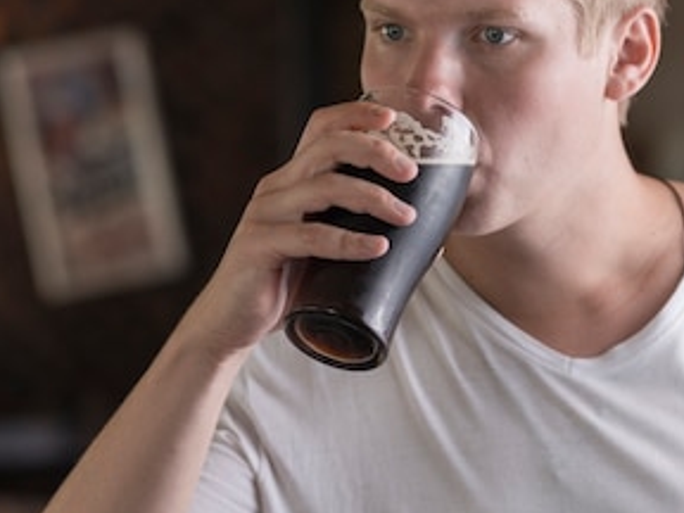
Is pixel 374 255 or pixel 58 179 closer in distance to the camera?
pixel 374 255

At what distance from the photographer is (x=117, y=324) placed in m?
7.15

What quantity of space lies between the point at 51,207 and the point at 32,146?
0.66ft

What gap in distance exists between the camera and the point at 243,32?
715cm

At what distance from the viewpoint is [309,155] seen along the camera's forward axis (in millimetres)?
1370

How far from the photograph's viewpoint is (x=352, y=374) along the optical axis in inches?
60.6

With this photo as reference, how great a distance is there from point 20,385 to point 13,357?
92 mm

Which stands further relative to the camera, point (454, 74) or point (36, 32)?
point (36, 32)

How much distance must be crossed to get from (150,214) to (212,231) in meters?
0.20

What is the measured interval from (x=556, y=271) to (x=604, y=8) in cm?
19

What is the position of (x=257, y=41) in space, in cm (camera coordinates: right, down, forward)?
(-26, -67, 714)

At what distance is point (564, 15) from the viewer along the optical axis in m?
1.45

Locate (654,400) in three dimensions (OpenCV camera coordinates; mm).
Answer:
(208, 96, 1508)

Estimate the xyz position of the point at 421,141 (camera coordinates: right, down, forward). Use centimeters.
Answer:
(5, -7, 136)

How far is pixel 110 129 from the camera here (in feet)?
23.4

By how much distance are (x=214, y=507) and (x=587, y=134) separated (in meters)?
0.35

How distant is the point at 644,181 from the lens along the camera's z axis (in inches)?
65.0

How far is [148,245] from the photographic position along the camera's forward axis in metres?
7.15

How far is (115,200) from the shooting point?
715 centimetres

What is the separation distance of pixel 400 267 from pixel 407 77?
132mm
